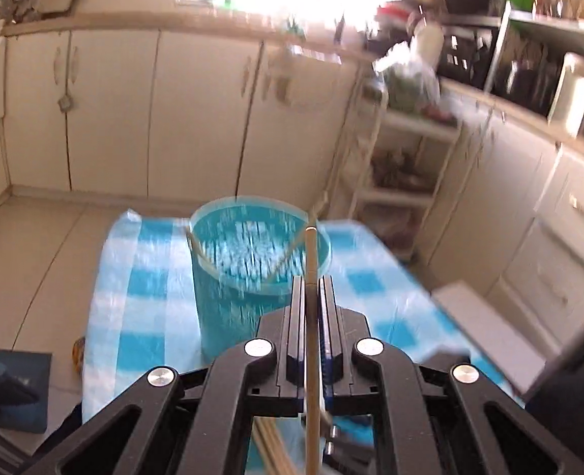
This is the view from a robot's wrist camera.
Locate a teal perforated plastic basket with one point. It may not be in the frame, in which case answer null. (253, 262)
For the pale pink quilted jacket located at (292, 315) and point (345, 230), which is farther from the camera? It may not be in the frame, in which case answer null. null
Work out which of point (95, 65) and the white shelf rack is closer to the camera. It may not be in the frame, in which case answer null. point (95, 65)
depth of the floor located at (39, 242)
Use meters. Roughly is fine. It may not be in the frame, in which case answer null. about 0.90 m
